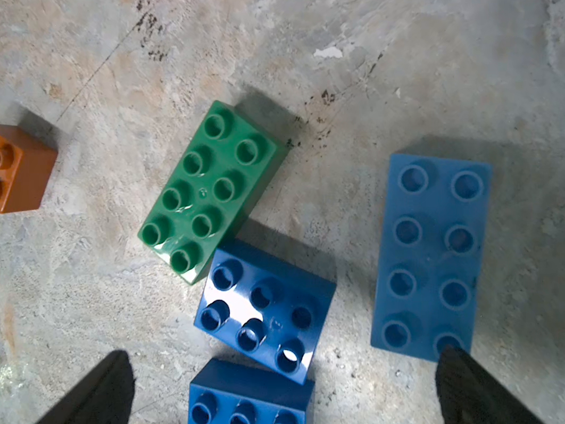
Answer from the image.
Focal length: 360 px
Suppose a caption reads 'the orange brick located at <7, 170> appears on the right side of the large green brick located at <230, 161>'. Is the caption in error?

yes

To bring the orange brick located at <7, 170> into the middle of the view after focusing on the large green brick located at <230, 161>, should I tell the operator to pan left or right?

left

